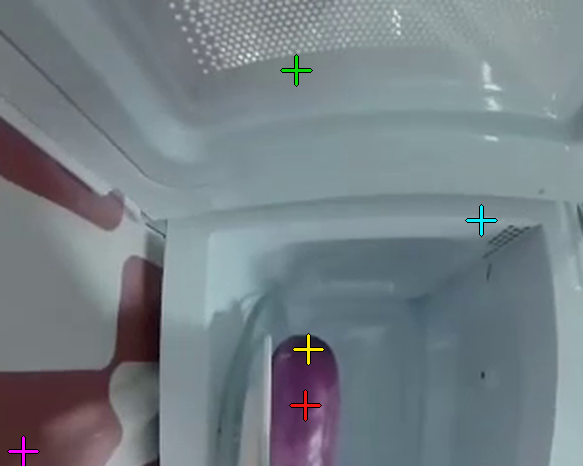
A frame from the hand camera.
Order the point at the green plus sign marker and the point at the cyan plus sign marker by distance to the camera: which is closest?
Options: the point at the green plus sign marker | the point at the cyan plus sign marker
the point at the green plus sign marker

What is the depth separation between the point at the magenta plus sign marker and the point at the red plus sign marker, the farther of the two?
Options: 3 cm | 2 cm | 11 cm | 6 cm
6 cm

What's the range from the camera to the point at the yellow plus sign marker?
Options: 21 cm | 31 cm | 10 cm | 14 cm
14 cm

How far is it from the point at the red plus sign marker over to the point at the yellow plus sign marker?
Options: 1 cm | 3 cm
3 cm

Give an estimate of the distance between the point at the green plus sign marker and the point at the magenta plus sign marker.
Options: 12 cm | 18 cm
18 cm

